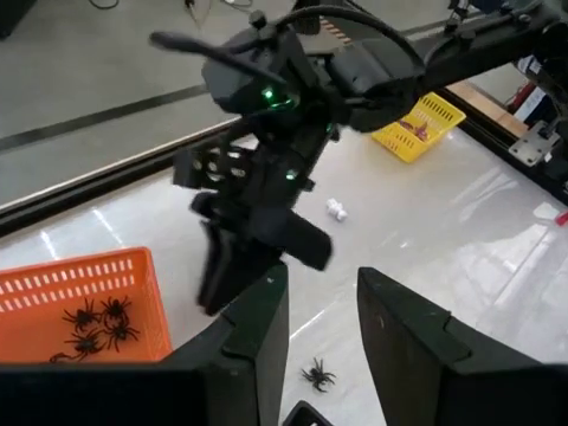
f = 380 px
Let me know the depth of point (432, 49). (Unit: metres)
Around 0.332 metres.
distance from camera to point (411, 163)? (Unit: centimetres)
63.7 centimetres, roughly.
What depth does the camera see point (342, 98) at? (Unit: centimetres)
I'd estimate 30.4 centimetres.
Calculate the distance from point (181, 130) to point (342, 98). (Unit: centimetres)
Estimated: 164.3 centimetres.
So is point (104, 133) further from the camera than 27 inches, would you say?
Yes
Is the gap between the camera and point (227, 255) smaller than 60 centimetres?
Yes
